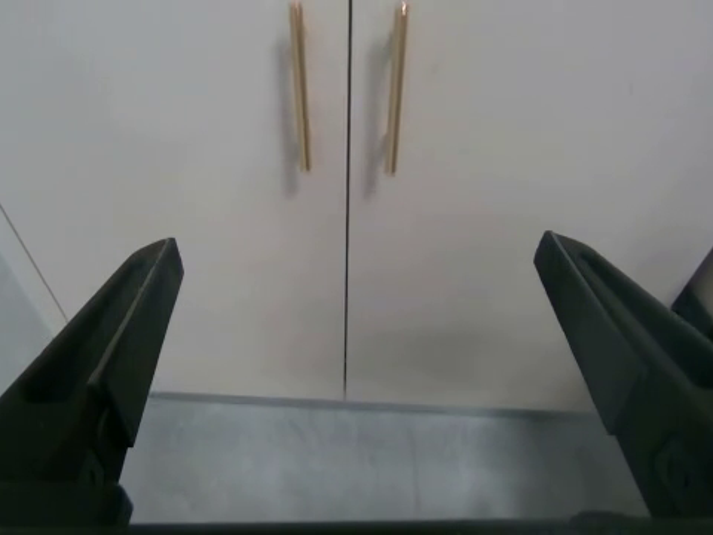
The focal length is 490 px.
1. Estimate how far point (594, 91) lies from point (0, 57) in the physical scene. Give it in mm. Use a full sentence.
The estimated distance from point (594, 91) to point (0, 57) is 494 mm.
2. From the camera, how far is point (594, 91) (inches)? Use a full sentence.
In this image, the depth of point (594, 91) is roughly 16.5 in.
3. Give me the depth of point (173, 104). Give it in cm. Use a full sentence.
The distance between the lens and point (173, 104) is 41.6 cm.
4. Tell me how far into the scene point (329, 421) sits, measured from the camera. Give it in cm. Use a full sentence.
Relative to the camera, point (329, 421) sits at a depth of 83.6 cm.
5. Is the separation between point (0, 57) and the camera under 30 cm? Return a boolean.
false
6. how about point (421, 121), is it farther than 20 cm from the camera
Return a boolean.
true
